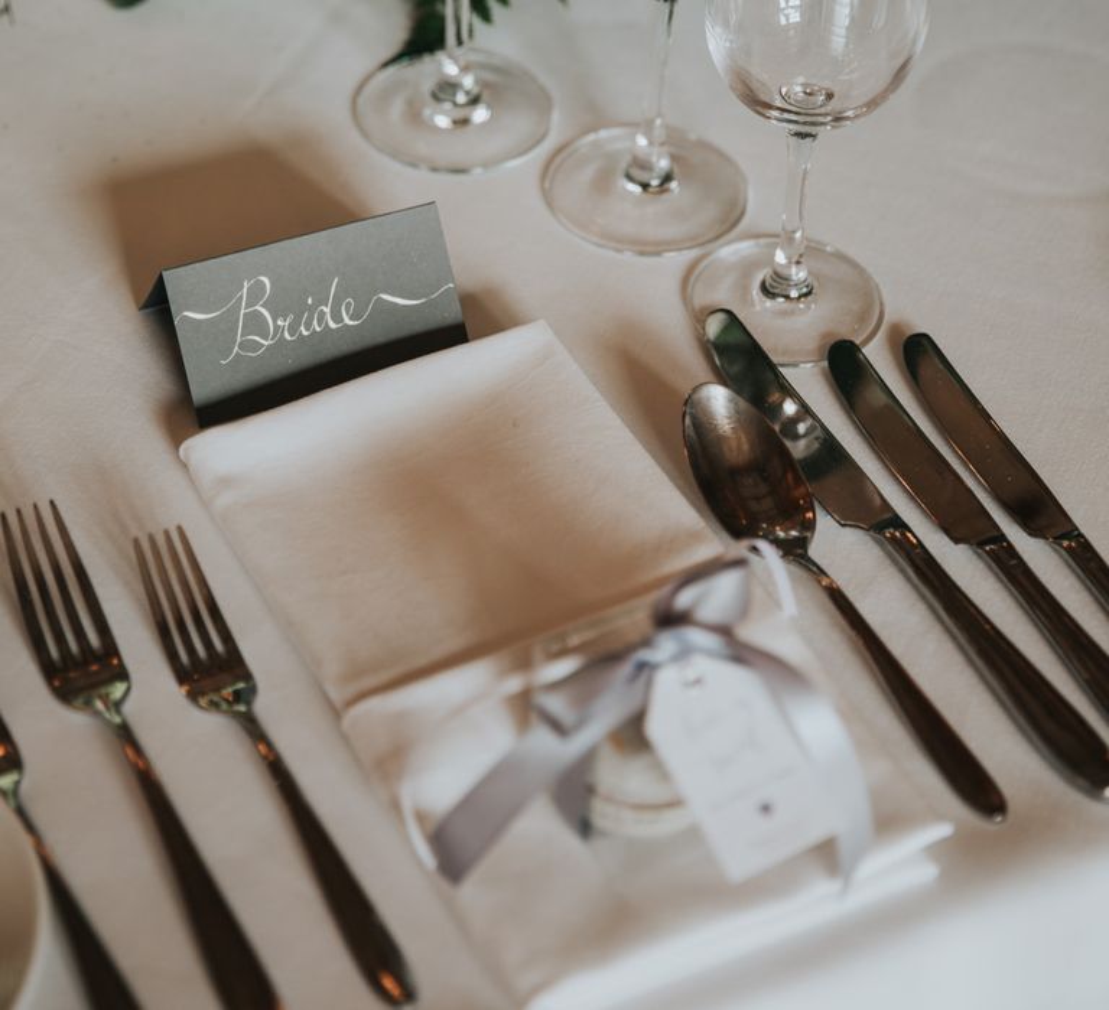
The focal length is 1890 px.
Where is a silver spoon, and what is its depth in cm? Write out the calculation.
Position in the image: (787, 521)
Opposite edges: (692, 391), (999, 820)
Span in pixels = sqrt((999 - 692)^2 + (820 - 391)^2) = 528 px
Actual span: about 17.1 cm
Depth = focal length * actual span / span in pixels = 1890 * 17.1 / 528 = 61.2 cm
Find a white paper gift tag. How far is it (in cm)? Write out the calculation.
Position in the image: (735, 763)
Opposite edges: (675, 662), (790, 856)
Span in pixels = sqrt((790 - 675)^2 + (856 - 662)^2) = 226 px
Actual span: about 5.8 cm
Depth = focal length * actual span / span in pixels = 1890 * 5.8 / 226 = 48.5 cm
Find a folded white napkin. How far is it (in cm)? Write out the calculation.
Position in the image: (459, 600)
Opposite edges: (332, 393), (725, 958)
Span in pixels = sqrt((725 - 332)^2 + (958 - 393)^2) = 688 px
Actual span: about 21.1 cm
Depth = focal length * actual span / span in pixels = 1890 * 21.1 / 688 = 58.0 cm
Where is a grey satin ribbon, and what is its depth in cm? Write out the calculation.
Position in the image: (628, 697)
Opposite edges: (433, 831), (806, 684)
Span in pixels = sqrt((806 - 433)^2 + (831 - 684)^2) = 401 px
Actual span: about 10.2 cm
Depth = focal length * actual span / span in pixels = 1890 * 10.2 / 401 = 48.1 cm
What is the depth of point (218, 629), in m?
0.57
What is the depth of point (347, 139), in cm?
79.3
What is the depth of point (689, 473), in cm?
63.9
